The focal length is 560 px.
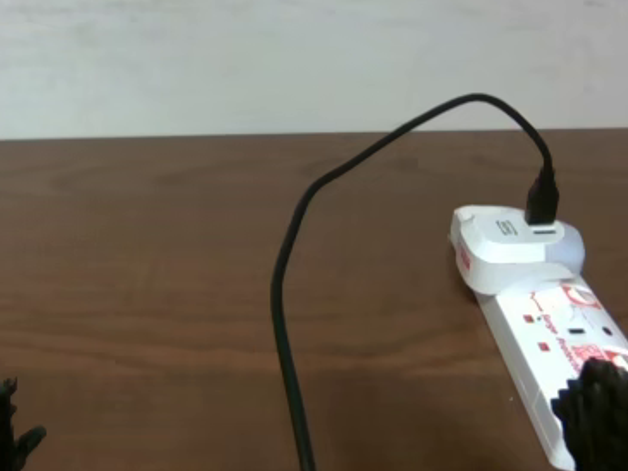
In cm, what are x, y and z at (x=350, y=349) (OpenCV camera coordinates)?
(2.1, 6.8, 33.6)

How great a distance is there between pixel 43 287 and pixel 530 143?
47.1cm

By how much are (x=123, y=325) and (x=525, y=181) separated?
36.0 centimetres

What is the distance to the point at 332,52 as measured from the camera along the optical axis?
1.883 feet

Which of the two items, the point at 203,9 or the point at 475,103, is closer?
the point at 203,9

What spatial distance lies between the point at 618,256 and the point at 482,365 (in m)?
0.162

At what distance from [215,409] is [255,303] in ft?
0.288

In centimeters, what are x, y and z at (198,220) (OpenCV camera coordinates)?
(-9.6, -1.2, 46.1)

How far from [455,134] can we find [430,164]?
79 mm

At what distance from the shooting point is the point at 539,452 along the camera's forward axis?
282 millimetres

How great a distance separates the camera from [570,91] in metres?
0.605

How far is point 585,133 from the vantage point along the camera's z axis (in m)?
0.600

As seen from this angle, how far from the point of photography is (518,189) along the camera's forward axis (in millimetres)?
493

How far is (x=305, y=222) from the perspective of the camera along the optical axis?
1.494 ft

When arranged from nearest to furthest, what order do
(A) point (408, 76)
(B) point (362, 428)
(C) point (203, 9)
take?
(B) point (362, 428) < (C) point (203, 9) < (A) point (408, 76)

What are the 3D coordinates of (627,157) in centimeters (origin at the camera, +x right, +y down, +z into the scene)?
(29.7, -7.5, 54.9)

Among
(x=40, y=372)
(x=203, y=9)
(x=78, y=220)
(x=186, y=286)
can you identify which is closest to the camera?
(x=40, y=372)

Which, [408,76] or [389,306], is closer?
[389,306]

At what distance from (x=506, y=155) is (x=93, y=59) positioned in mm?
431

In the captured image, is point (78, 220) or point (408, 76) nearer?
point (78, 220)

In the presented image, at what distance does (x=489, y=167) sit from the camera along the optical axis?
529 mm

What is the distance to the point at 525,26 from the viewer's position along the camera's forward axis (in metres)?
0.567

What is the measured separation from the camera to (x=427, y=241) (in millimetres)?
429
